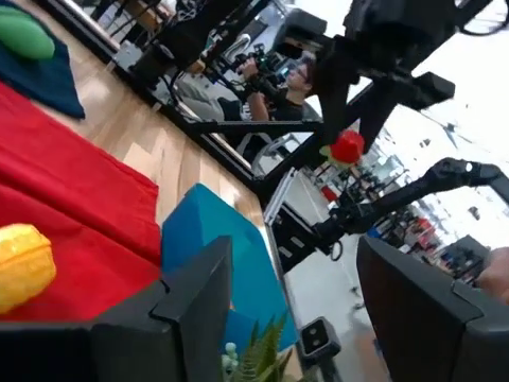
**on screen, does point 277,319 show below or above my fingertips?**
below

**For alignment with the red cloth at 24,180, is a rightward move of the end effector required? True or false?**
false

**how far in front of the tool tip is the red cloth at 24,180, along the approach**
7.0 in

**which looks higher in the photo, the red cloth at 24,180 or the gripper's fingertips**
the red cloth at 24,180

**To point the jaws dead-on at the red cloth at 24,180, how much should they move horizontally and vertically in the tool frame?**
left 8.6 in, down 1.3 in

